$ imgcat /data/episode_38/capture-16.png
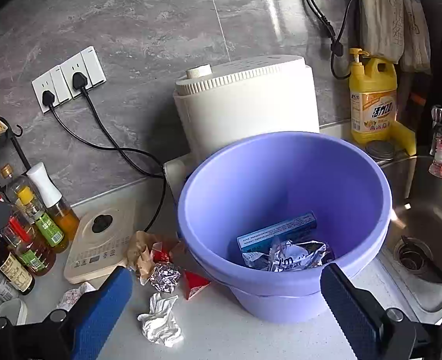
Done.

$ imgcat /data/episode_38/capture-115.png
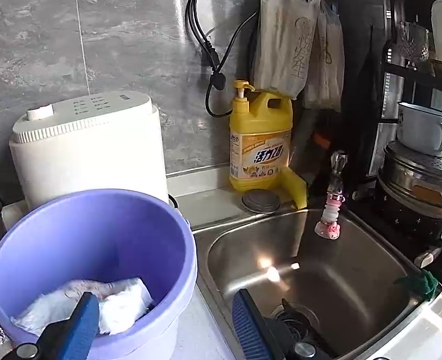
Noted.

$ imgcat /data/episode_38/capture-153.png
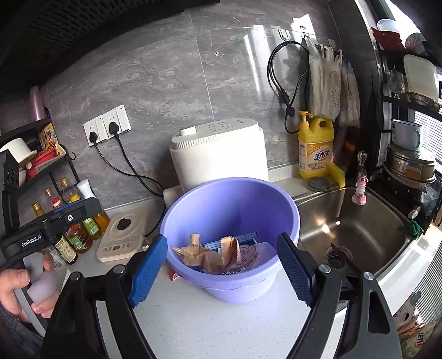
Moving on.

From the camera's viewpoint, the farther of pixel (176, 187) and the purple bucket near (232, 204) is pixel (176, 187).
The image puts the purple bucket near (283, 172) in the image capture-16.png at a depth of thirty-three centimetres.
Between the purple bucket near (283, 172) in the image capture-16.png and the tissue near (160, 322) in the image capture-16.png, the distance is twenty-eight centimetres.
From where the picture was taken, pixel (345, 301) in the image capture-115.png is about fifty-nine centimetres away.
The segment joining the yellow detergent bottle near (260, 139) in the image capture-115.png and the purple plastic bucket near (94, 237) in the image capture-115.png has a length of forty-two centimetres.
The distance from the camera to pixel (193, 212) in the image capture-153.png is thirty-two centimetres.
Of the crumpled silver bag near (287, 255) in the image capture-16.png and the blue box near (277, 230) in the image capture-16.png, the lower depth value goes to the crumpled silver bag.
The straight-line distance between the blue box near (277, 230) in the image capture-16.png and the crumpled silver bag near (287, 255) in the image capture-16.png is five centimetres.
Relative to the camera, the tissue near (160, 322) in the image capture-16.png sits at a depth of thirty centimetres.
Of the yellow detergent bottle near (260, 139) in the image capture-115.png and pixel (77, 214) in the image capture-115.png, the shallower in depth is pixel (77, 214) in the image capture-115.png.
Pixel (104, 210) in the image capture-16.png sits fifty-six centimetres from the camera.
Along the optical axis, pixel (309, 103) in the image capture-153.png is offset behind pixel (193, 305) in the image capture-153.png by twenty-one centimetres.
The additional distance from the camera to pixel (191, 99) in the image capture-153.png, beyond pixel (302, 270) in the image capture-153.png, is forty-two centimetres.
